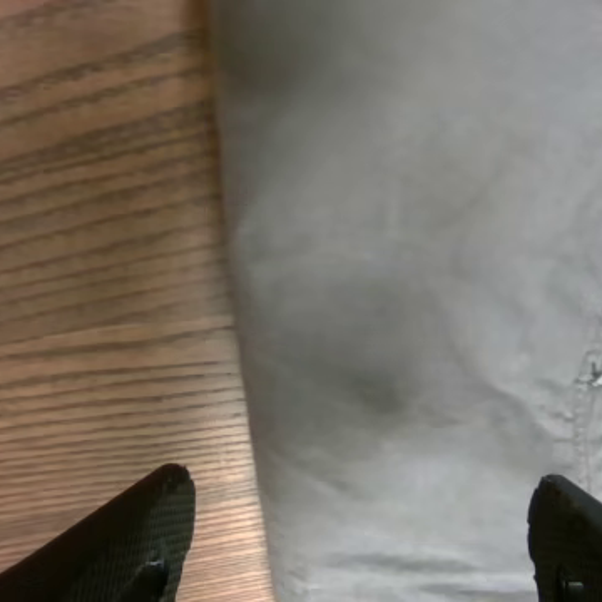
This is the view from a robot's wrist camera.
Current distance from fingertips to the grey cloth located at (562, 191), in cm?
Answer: ~13.2 centimetres.
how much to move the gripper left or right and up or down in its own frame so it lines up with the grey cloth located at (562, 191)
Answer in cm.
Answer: Right 6.7 centimetres, up 2.5 centimetres.
